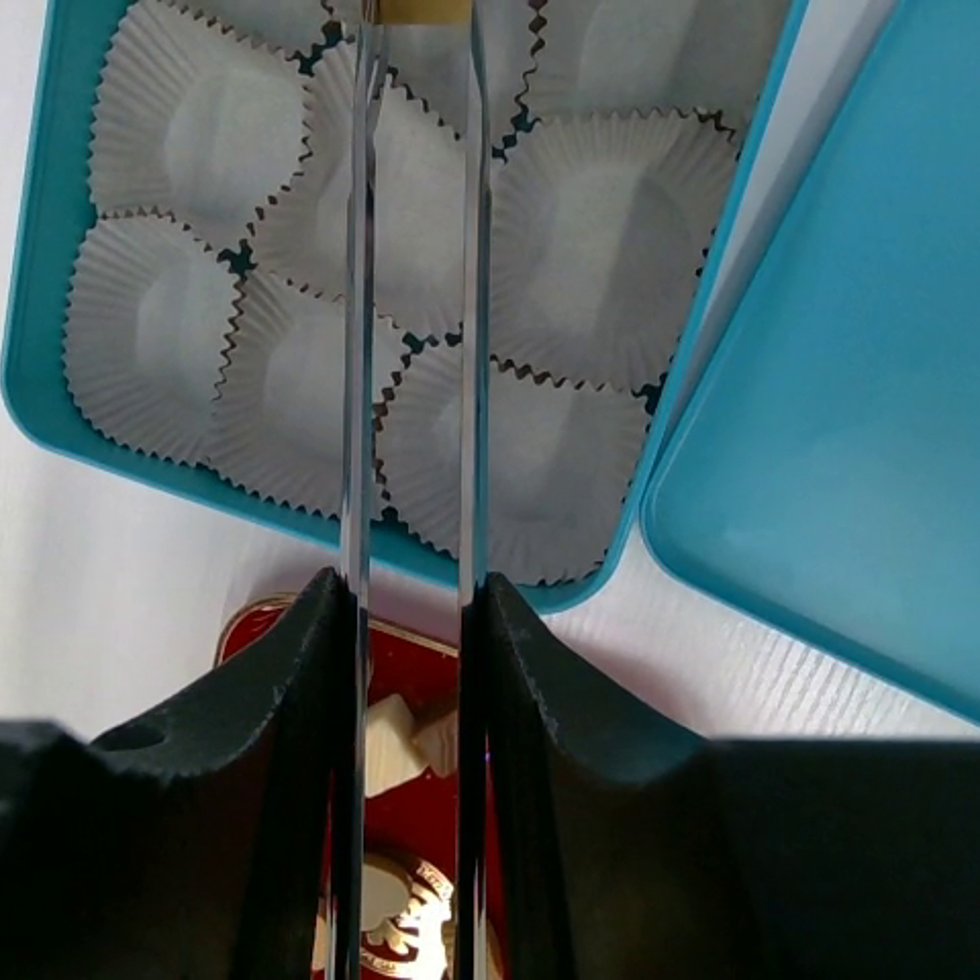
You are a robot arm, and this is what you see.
> Which side would I find the lid at (x=866, y=480) on relative to my fingers, left or right?
(A) left
(B) right
(B)
> How far into the scene is the lid at (x=866, y=480), counting from the camera?
(A) 23.1 centimetres
(B) 33.8 centimetres
(A)
